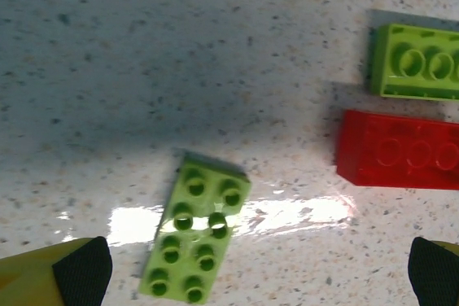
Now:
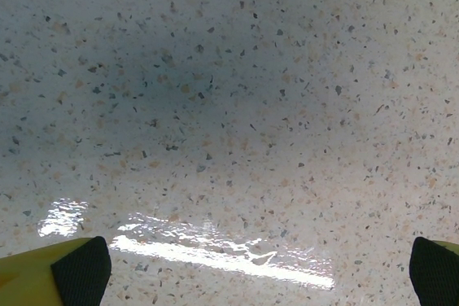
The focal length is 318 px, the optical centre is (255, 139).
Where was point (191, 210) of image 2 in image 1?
out of view
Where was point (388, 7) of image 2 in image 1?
out of view
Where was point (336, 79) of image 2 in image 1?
[53, 6]
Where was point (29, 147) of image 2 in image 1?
out of view
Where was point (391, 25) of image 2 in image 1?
out of view
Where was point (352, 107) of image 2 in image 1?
[92, 34]
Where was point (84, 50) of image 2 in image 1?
out of view
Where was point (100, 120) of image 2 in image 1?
out of view
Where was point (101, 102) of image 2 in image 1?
out of view
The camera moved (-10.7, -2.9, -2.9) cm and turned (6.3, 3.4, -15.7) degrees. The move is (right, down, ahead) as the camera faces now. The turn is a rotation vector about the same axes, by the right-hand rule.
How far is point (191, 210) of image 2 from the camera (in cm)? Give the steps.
Match in image 1: out of view, so can't triangulate
Estimated depth ≈ 14.3 cm
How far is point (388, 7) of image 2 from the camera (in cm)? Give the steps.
Match in image 1: out of view, so can't triangulate
Estimated depth ≈ 15.0 cm
